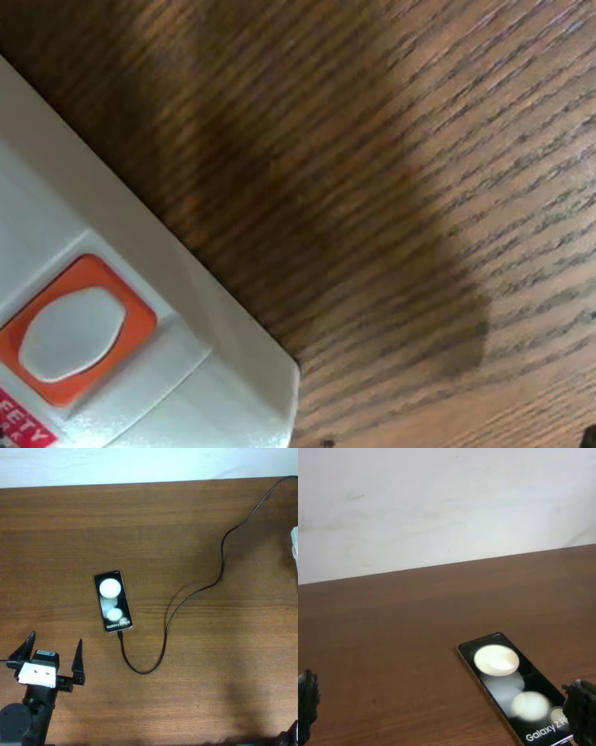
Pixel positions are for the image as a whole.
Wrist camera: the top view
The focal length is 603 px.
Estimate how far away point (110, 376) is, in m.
0.093
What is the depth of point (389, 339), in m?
0.115
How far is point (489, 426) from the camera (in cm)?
12.2
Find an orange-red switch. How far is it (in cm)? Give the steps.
Location: (69, 337)
Edges: (24, 379), (127, 285)
Size in the image = sqrt((127 - 24)^2 + (379 - 285)^2) = 139 px
Real size: about 2.2 cm
Depth = focal length * real size / size in the image = 603 * 2.2 / 139 = 9.5 cm
